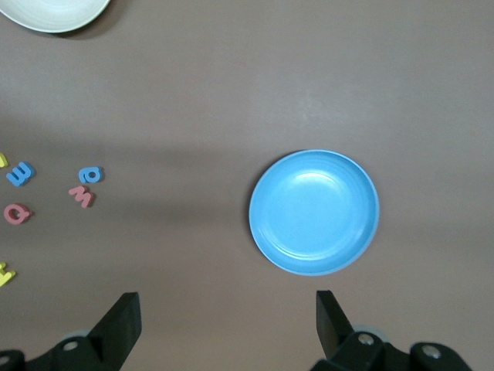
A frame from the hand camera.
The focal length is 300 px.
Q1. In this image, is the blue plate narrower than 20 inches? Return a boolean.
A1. True

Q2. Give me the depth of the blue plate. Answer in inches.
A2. 18.5

